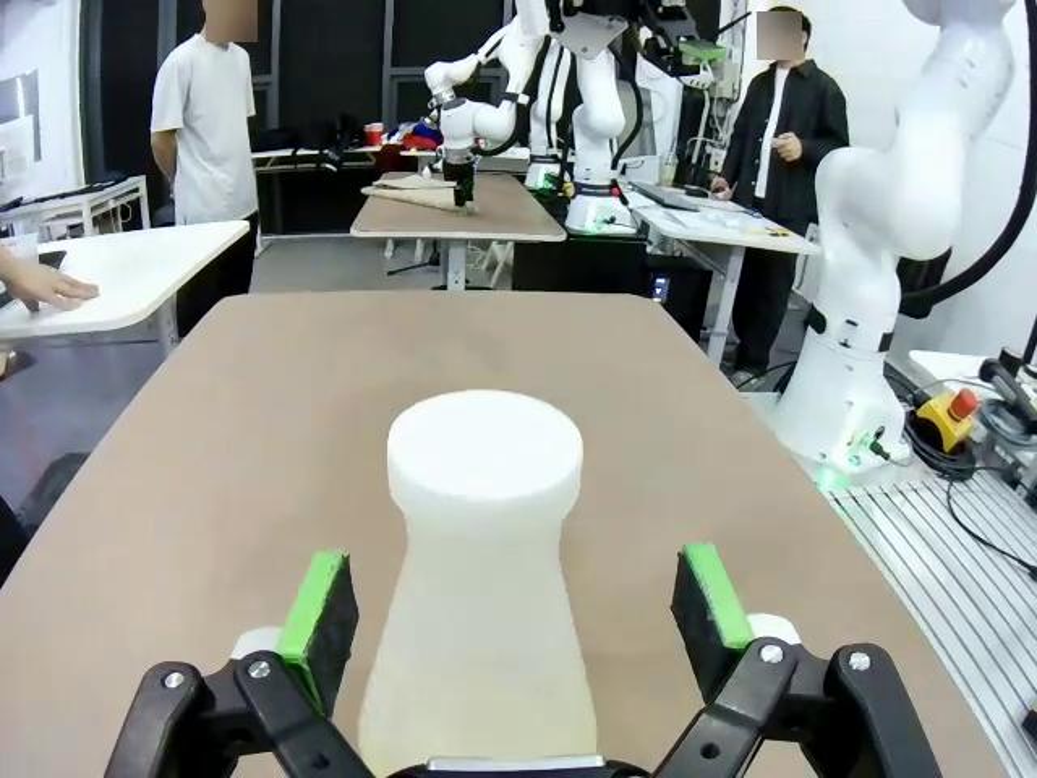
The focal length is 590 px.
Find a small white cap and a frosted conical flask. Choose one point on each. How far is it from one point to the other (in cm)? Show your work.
Small white cap: at (473, 454), depth ≈ 14.7 cm
Frosted conical flask: at (480, 673), depth ≈ 16.0 cm
Difference in the image plane ≈ 6.7 cm
Depth difference = 16.0 − 14.7 = 1.3 cm
Total distance = √(difference in the image plane² + depth difference²) = √(6.7² + 1.3²) = 6.8 cm
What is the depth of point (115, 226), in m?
2.97
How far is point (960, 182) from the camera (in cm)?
47.0
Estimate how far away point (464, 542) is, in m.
0.14
